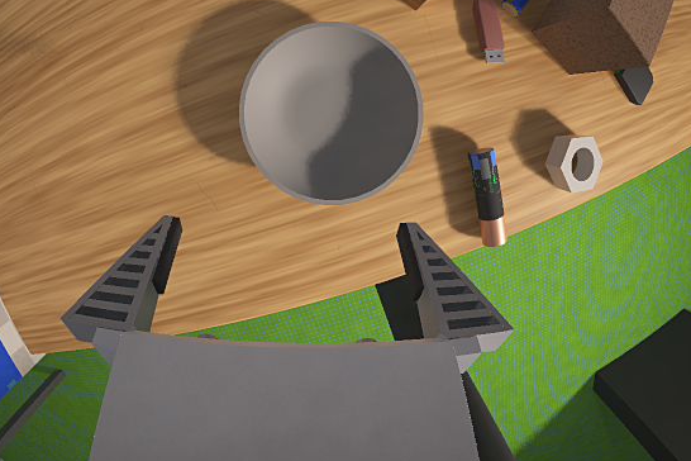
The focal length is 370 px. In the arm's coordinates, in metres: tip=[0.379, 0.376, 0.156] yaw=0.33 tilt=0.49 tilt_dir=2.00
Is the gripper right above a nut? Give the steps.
Nut: at (584, 162)
Going straight down, the gripper lands at: (298, 178)
Offset right in the picture ≈ 0.212 m
Offset up in the picture ≈ 0.020 m
Picture right, in the arm's axes = (cos(yaw), sin(yaw)) = (cos(0.33), sin(0.33)) = (0.946, 0.324)
Picture up, in the arm's axes = (-sin(yaw), cos(yaw)) = (-0.324, 0.946)
Move = offset right × picture right + offset up × picture up = 0.212 × (0.946, 0.324) + 0.020 × (-0.324, 0.946) = (0.194, 0.088) m
Goal = tip + move = (0.379, 0.376) + (0.194, 0.088) = (0.573, 0.464) m
Length of the move = √(0.194² + 0.088²) = 0.213 m
Lined up (within 0.02 m)? 0.213 ≥ 0.02, so no
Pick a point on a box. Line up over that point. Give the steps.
Box: at (610, 6)
Going straight down, the gripper lands at: (298, 178)
Offset right in the picture ≈ 0.163 m
Offset up in the picture ≈ 0.110 m
Picture right, in the arm's axes = (cos(yaw), sin(yaw)) = (cos(0.33), sin(0.33)) = (0.946, 0.324)
Picture up, in the arm's axes = (-sin(yaw), cos(yaw)) = (-0.324, 0.946)
Move = offset right × picture right + offset up × picture up = 0.163 × (0.946, 0.324) + 0.110 × (-0.324, 0.946) = (0.119, 0.157) m
Goal = tip + move = (0.379, 0.376) + (0.119, 0.157) = (0.498, 0.533) m
Length of the move = √(0.119² + 0.157²) = 0.197 m
Lined up already (within 0.02 m)? 0.197 ≥ 0.02, so no
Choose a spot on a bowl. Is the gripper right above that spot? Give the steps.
Bowl: at (330, 113)
Going straight down, the gripper lands at: (298, 178)
Offset right in the picture ≈ 0.018 m
Offset up in the picture ≈ 0.040 m
Picture right, in the arm's axes = (cos(yaw), sin(yaw)) = (cos(0.33), sin(0.33)) = (0.946, 0.324)
Picture up, in the arm's axes = (-sin(yaw), cos(yaw)) = (-0.324, 0.946)
Move = offset right × picture right + offset up × picture up = 0.018 × (0.946, 0.324) + 0.040 × (-0.324, 0.946) = (0.004, 0.044) m
Goal = tip + move = (0.379, 0.376) + (0.004, 0.044) = (0.383, 0.420) m
Length of the move = √(0.004² + 0.044²) = 0.044 m
Lined up (within 0.02 m)? 0.044 ≥ 0.02, so no
